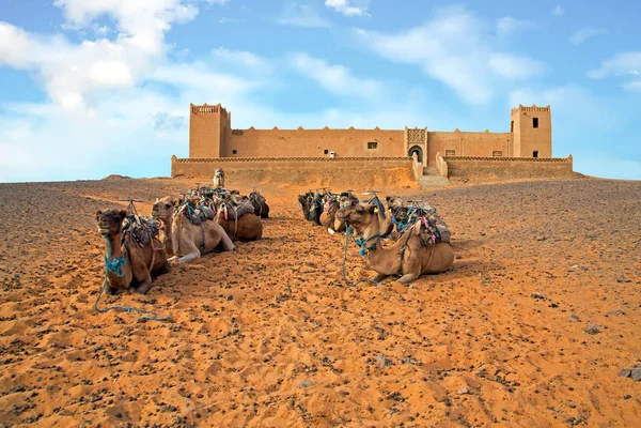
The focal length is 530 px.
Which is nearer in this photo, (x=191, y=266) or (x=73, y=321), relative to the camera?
(x=73, y=321)

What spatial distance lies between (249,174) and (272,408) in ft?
114

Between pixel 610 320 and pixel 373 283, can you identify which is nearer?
pixel 610 320

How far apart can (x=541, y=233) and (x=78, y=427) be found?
37.9 ft

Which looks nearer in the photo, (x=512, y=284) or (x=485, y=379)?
(x=485, y=379)

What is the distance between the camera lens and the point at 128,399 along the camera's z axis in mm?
5109

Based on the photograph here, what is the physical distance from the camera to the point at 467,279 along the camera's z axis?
9.40m

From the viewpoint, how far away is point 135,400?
509cm

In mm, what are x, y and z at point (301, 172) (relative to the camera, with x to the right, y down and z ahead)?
(-1404, -3089, 39719)

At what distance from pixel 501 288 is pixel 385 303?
6.88 feet

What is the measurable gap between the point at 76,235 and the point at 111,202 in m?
7.75

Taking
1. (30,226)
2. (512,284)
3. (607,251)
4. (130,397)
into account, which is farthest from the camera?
(30,226)

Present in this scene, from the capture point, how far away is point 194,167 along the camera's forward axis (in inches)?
1581

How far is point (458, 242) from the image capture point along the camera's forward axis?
1326cm

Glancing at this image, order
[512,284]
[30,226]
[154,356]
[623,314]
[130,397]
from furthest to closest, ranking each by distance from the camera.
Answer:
1. [30,226]
2. [512,284]
3. [623,314]
4. [154,356]
5. [130,397]

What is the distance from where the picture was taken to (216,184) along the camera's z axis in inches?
921

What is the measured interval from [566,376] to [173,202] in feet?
26.6

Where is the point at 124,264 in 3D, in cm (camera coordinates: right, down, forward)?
(-302, 78, 816)

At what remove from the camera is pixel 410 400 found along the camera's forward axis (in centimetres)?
508

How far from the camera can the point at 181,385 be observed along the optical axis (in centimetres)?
536

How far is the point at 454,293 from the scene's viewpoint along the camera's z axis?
866cm

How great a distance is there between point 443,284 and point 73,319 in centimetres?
585

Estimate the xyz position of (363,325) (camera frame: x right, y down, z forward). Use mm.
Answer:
(583, 1505, 7133)
